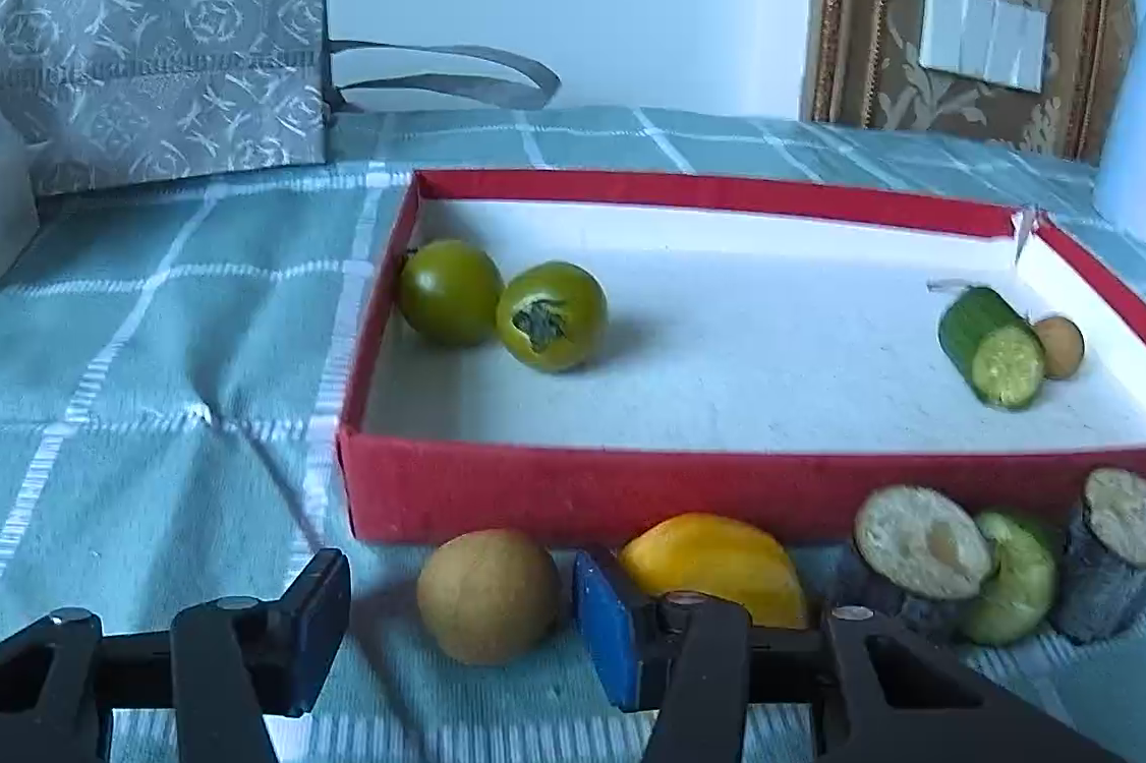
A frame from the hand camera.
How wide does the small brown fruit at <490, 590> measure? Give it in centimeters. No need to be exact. 3
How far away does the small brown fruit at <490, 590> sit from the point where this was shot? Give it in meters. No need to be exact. 0.14
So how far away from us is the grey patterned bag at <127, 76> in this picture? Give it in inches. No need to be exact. 15
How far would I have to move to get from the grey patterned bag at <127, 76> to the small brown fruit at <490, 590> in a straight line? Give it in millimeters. 367
